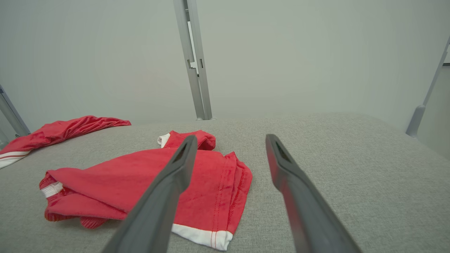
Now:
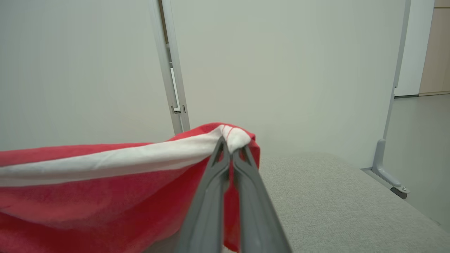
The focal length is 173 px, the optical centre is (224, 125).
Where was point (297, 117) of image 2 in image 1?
[328, 75]
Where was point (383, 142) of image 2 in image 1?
[422, 109]
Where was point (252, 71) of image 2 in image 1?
[281, 16]
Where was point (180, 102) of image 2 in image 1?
[197, 56]
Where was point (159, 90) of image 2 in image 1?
[174, 41]
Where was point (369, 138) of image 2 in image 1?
[407, 104]
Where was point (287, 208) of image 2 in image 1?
[322, 165]
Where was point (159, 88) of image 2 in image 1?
[174, 38]
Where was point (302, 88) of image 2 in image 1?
[339, 40]
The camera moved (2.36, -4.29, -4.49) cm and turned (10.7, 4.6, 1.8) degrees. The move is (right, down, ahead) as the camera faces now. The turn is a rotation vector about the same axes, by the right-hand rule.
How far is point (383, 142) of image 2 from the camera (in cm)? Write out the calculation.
Match in image 1: (422, 109)
Lens distortion: too large to triangulate
Estimated depth ≈ 83.6 cm
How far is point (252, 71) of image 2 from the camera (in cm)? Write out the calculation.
Match in image 1: (281, 16)
Lens distortion: small
Corrected for the turn = (281, 16) rotated by (-10.7, -4.6, -1.8) degrees = (259, 57)
Disparity in y = 57 - 71 = -14 px
Pixels from centre = 57 - 125 = -68 px
Depth = (focal length * move down - pixels from centre * move ahead) / disparity = (173 * (-4.29) - (-68) * (-4.49)) / (-14) = (-742.17 - 305.32) / (-14) = -1047.49 / (-14) = 74.8 cm
